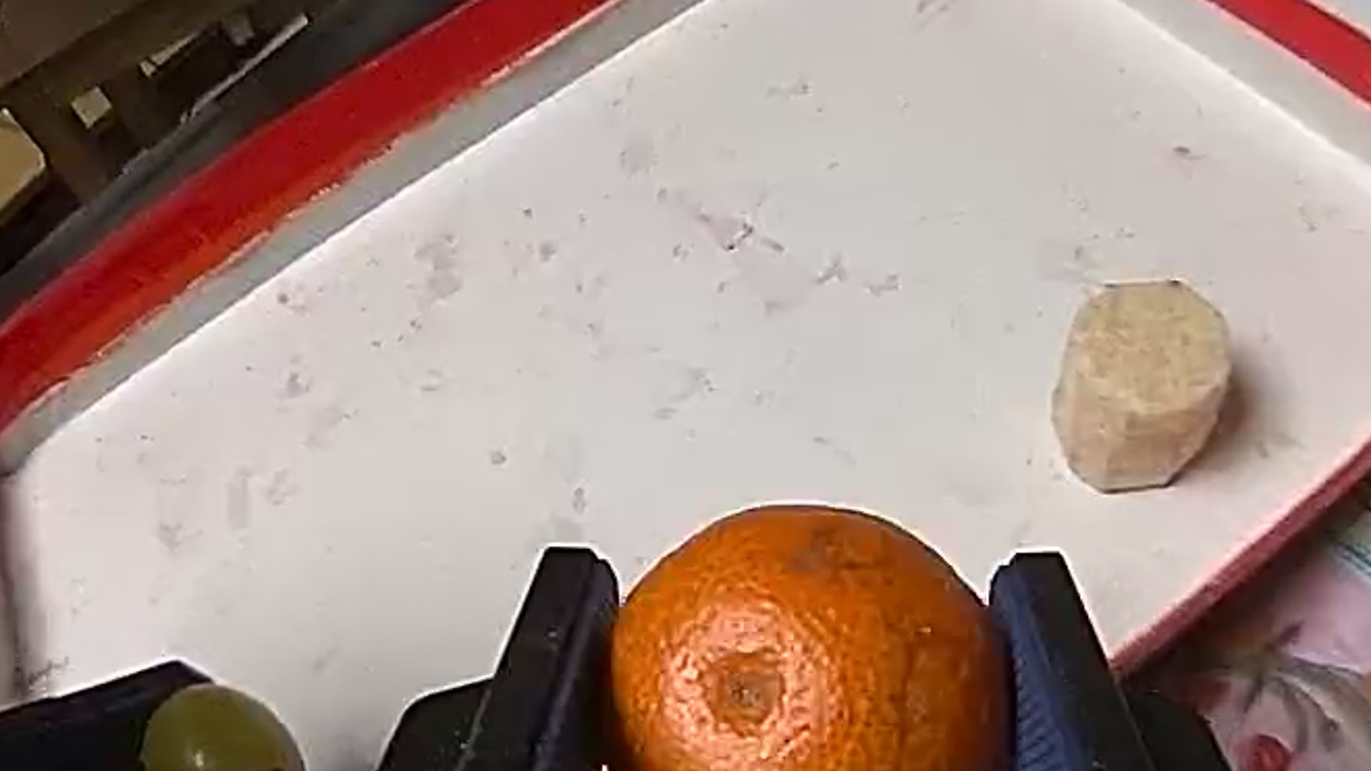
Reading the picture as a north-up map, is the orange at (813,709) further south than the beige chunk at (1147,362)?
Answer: yes
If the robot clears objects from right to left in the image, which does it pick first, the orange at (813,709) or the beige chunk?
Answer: the beige chunk
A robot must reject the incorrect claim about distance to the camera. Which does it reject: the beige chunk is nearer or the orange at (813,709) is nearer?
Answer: the beige chunk is nearer
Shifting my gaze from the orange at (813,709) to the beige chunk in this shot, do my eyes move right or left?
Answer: right
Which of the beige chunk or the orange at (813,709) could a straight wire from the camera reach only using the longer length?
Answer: the beige chunk
